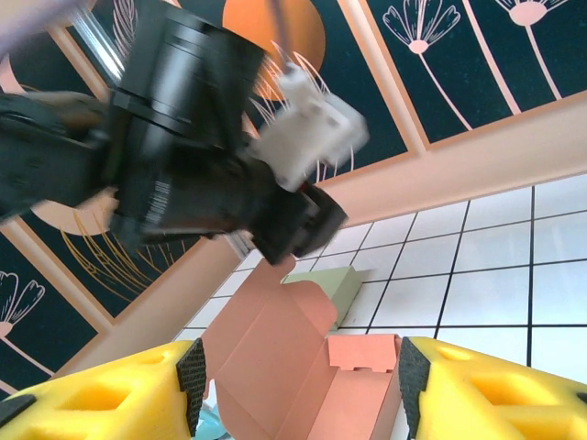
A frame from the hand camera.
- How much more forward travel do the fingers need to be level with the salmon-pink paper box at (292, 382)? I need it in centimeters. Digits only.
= 21.4
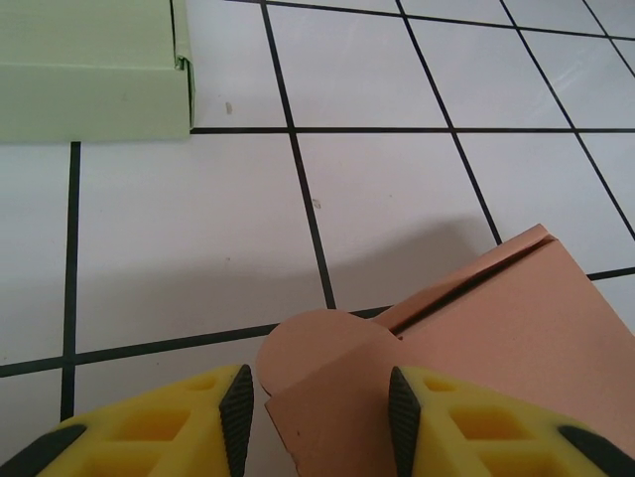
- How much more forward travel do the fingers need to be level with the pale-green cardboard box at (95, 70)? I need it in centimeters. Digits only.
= 8.6
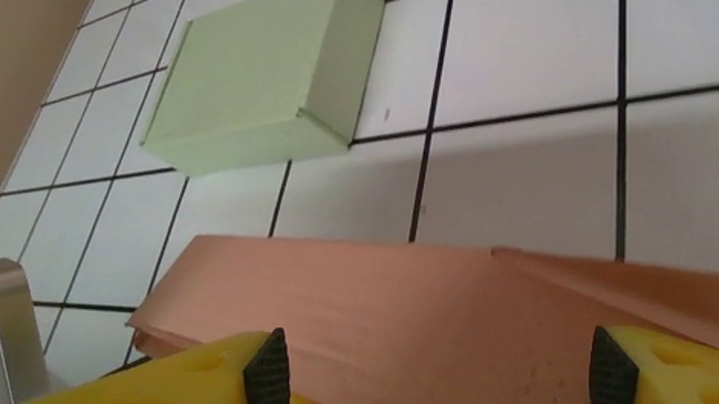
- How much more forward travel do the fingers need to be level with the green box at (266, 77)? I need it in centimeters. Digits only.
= 25.6
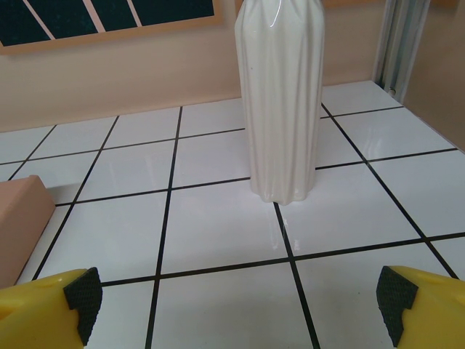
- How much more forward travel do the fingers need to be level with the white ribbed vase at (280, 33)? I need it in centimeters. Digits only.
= 11.9
